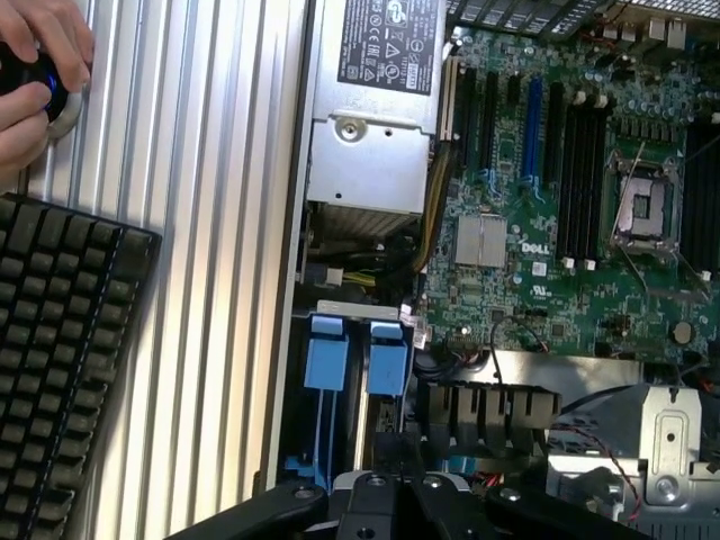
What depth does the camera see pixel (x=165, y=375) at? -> 14.9 inches
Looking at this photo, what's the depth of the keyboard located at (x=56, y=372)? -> 13.0 inches
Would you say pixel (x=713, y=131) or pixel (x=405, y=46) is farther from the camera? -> pixel (x=713, y=131)
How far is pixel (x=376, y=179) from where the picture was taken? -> 9.1 inches
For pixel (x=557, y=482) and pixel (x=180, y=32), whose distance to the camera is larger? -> pixel (x=180, y=32)
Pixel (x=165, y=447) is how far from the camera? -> 14.8 inches
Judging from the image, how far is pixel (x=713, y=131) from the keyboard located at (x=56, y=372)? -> 23.7 inches
